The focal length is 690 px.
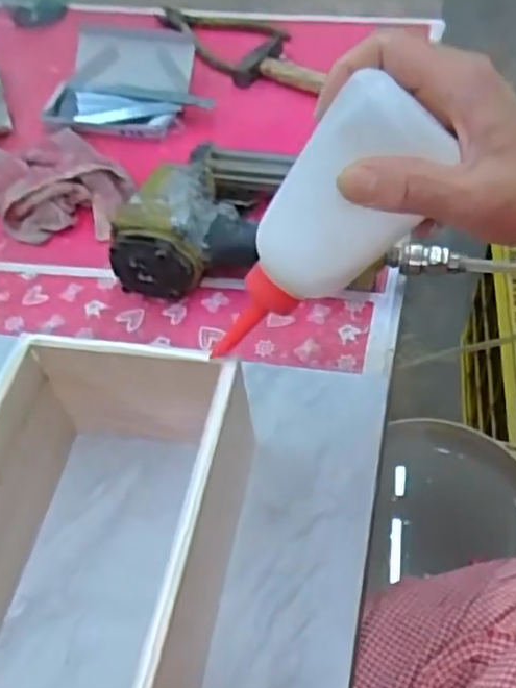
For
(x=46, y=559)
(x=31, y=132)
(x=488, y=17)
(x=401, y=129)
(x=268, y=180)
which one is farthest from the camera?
(x=488, y=17)

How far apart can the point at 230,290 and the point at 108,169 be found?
17.3cm

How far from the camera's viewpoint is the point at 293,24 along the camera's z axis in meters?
0.818

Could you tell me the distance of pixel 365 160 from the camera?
309mm

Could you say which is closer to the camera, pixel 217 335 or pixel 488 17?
pixel 217 335

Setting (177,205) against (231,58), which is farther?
(231,58)

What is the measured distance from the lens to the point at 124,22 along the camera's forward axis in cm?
84.8

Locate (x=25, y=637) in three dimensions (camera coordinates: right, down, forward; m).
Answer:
(-0.127, 0.163, 0.376)

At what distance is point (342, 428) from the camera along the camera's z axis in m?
0.444

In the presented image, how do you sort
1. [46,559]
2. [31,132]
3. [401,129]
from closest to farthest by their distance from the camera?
[401,129]
[46,559]
[31,132]

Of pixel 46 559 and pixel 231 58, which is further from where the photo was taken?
pixel 231 58

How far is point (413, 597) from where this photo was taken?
45.2cm

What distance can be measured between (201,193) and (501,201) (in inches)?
11.54

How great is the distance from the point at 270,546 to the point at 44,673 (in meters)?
0.138

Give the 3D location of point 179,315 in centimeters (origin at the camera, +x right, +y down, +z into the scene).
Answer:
(-5.8, -1.9, 53.8)

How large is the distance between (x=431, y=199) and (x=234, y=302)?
0.256 metres

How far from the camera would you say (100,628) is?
14.65 inches

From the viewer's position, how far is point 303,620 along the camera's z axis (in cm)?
36.2

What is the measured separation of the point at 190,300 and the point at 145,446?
14.2 cm

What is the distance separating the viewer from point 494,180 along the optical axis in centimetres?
30.3

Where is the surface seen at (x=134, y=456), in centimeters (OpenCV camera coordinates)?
(-7.6, 7.2, 43.6)

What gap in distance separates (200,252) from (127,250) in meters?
0.051

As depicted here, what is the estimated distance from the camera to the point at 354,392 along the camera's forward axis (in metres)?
0.461
